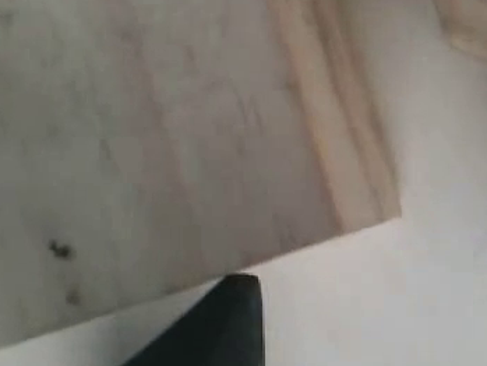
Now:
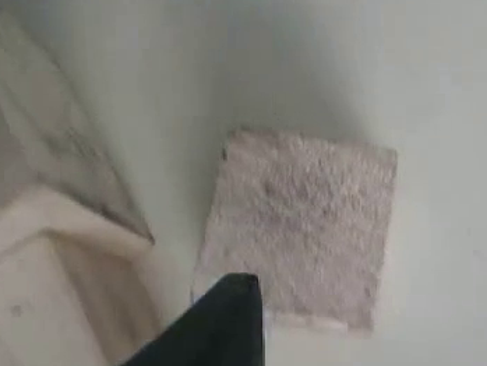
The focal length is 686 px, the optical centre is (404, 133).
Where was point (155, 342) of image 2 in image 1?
on the gripper
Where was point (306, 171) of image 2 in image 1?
out of view
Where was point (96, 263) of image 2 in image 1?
out of view
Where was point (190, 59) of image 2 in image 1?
out of view
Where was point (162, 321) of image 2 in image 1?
[359, 46]
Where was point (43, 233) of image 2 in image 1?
out of view
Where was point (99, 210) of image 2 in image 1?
out of view
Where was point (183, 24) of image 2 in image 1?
out of view
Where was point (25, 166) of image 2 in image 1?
out of view
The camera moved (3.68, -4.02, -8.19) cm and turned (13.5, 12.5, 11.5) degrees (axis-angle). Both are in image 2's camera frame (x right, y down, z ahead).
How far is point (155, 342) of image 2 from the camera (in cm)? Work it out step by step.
Same point in image 1: it moves with the camera, so can't triangulate
Depth ≈ 9.2 cm
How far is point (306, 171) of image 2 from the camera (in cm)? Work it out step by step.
Same point in image 1: out of view, so can't triangulate
Depth ≈ 18.9 cm
